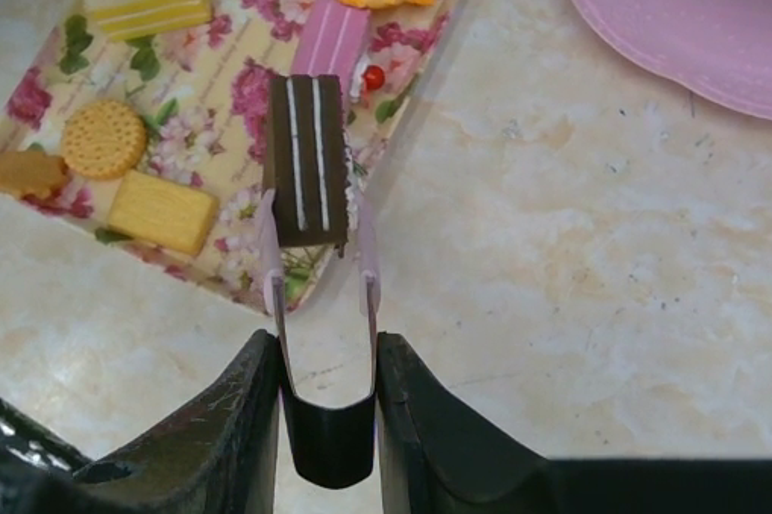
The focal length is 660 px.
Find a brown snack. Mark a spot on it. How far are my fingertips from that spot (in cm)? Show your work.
Where the fingertips would meet: at (334, 343), depth ≈ 14.9 cm
Brown snack: at (103, 135), depth ≈ 36.9 cm
Ahead = object depth − fingertip depth = 36.9 − 14.9 = 22.0 cm
Right of the fingertips ≈ -13.6 cm
Down from the fingertips ≈ -8.7 cm
Total distance = √(ahead² + right² + down²) = √(22.0² + (-13.6)² + (-8.7)²) = 27.3 cm
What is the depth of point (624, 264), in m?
0.342
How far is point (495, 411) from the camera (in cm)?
33.0
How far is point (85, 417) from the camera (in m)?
0.347
